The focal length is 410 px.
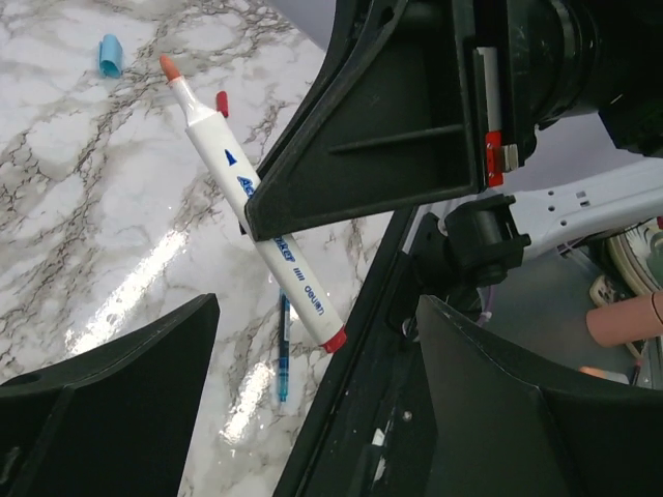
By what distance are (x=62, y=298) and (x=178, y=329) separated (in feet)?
0.89

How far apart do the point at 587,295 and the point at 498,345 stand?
2.485 ft

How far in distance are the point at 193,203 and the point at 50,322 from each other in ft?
0.54

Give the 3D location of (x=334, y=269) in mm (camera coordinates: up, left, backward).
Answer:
(-19, 0, -469)

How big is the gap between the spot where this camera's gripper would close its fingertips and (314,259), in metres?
0.31

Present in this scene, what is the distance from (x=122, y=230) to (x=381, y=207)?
1.017ft

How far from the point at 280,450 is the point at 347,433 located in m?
0.07

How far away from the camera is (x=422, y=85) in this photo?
0.461ft

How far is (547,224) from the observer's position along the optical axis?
0.40 metres

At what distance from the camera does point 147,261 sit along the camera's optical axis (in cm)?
36.8

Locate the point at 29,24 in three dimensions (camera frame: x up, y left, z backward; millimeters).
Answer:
(229, 304, -401)

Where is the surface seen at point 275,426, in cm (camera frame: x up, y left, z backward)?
(-15.6, 5.4, -36.6)

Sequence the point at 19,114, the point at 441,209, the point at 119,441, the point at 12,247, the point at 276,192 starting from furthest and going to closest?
the point at 441,209 → the point at 19,114 → the point at 12,247 → the point at 276,192 → the point at 119,441

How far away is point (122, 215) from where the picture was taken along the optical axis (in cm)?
37.2

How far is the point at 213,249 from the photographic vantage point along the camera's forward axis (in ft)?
1.33

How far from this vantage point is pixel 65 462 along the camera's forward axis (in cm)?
6.7

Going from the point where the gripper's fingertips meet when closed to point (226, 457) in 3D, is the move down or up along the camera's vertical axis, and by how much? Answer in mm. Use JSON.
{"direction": "down", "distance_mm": 151}

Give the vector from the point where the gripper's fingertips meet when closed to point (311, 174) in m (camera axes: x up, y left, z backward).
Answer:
(0.044, 0.001, 0.020)

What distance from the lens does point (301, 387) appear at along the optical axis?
39.3cm

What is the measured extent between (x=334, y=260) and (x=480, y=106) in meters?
0.35

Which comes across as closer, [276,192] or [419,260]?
[276,192]

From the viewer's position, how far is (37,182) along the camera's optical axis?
0.35 metres

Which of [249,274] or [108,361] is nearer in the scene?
[108,361]

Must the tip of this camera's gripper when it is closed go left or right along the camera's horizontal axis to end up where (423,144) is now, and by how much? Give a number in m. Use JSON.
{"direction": "right", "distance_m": 0.037}

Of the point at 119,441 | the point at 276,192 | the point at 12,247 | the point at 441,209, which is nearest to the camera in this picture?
the point at 119,441

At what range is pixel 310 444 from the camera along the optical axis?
1.231 ft

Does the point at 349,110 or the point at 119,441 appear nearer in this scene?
the point at 119,441
